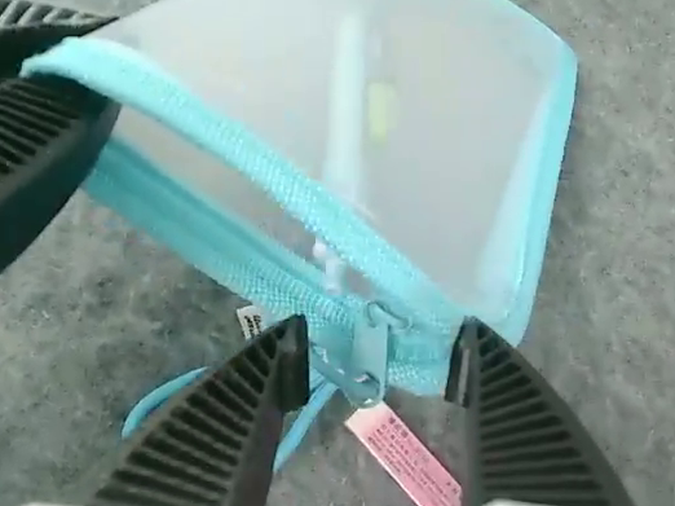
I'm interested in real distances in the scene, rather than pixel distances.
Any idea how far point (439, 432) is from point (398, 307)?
0.105 m

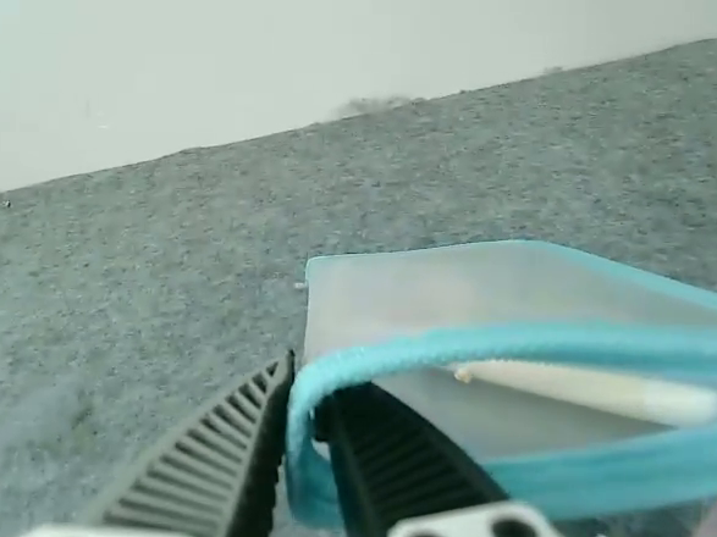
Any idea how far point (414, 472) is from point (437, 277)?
0.183 m

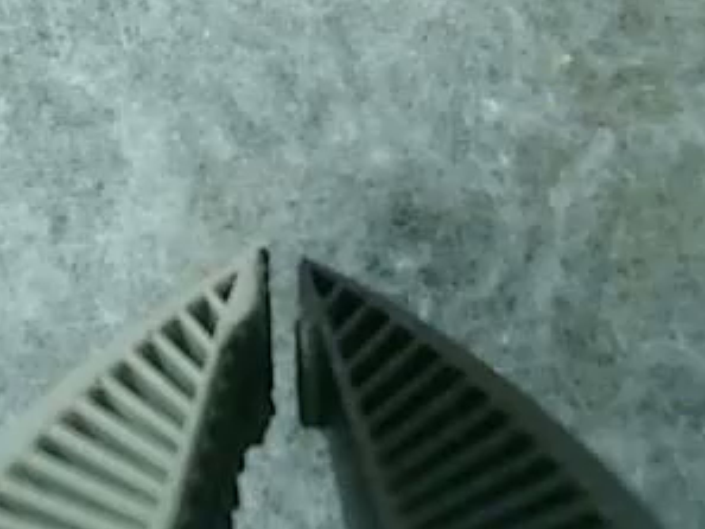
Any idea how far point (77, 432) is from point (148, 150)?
0.075 m

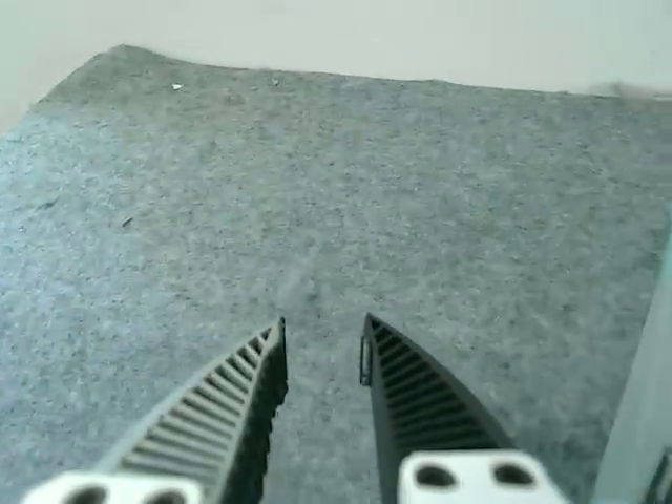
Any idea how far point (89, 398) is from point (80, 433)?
0.017 m

